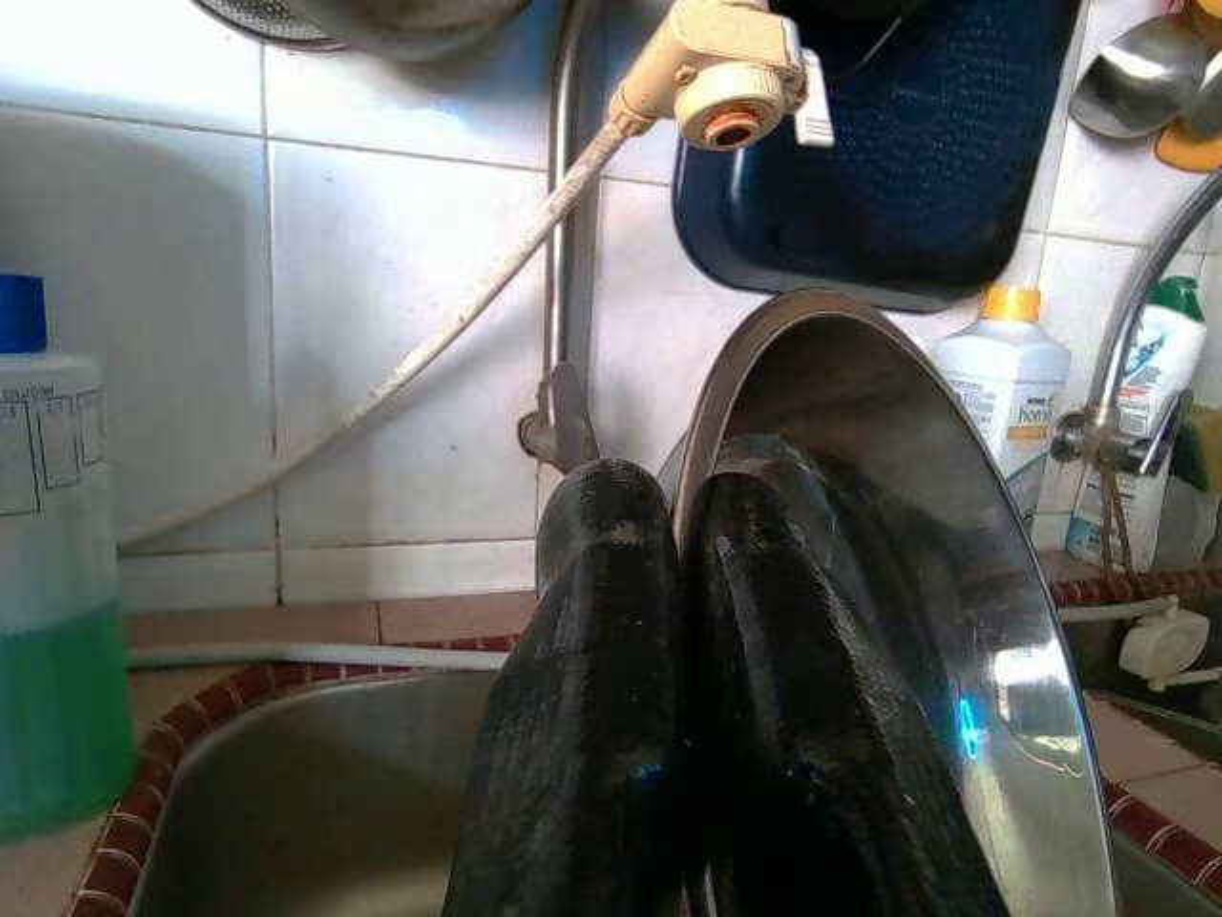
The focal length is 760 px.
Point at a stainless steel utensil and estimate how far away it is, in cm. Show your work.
Location: (1142, 81)
Edges: (1100, 54), (1184, 110)
Apparent span = √((1184 − 1100)² + (110 − 54)²) = 101 px
Actual span ≈ 7.8 cm
Depth = focal length × actual span / apparent span = 760 × 7.8 / 101 = 58.7 cm
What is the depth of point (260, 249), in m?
0.42
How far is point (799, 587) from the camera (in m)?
0.07
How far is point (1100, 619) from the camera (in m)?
0.61
